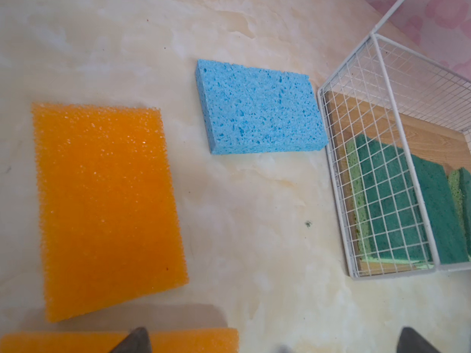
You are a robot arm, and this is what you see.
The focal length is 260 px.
Operator: What's the span of the orange sponge @ column 111, row 241 along its longest direction, in m?
Robot: My estimate is 0.112 m.
Operator: Is the blue sponge @ column 259, row 104 more than 0.1 m in width?
Robot: no
Operator: Please tell me the depth of the blue sponge @ column 259, row 104 as seen from the camera. Give it in m.
Robot: Close to 0.231 m.
Operator: The orange sponge @ column 111, row 241 — depth, in m?
Robot: 0.145 m.
